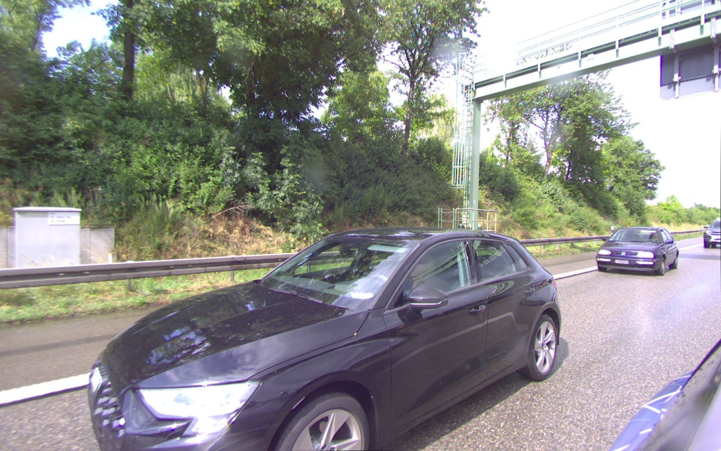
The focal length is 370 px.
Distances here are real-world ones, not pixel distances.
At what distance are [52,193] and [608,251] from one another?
52.2 ft

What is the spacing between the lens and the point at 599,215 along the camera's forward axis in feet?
105

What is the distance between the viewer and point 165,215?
1064 cm

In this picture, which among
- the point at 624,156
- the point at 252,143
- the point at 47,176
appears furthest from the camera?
the point at 624,156

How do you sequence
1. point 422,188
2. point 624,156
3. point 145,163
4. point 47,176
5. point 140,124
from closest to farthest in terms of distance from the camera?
point 47,176, point 145,163, point 140,124, point 422,188, point 624,156

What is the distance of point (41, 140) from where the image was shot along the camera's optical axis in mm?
10029

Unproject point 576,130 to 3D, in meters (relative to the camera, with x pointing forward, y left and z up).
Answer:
(33.48, -19.89, 7.81)

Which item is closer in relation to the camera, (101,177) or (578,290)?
(578,290)

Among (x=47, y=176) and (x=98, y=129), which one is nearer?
(x=47, y=176)

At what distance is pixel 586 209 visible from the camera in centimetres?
3269

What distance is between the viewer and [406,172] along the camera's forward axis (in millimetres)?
20134

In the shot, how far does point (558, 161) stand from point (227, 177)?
45.5 m

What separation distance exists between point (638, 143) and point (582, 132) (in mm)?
17957

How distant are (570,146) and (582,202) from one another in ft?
21.7

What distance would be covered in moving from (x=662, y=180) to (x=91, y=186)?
59400 millimetres

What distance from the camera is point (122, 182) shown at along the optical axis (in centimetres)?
1038

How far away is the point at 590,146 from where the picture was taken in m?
38.0

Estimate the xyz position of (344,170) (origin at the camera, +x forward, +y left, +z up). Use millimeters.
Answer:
(17701, 542, 2334)

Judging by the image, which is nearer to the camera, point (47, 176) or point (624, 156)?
point (47, 176)

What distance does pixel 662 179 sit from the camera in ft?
155

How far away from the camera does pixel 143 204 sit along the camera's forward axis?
35.2 ft

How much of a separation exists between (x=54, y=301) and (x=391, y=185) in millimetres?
14109

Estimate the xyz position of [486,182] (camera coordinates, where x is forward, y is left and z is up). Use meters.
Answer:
(27.13, -9.54, 2.72)
